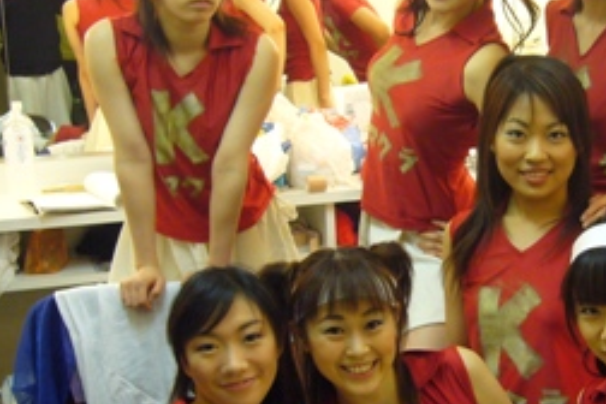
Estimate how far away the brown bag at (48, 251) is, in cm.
326.0
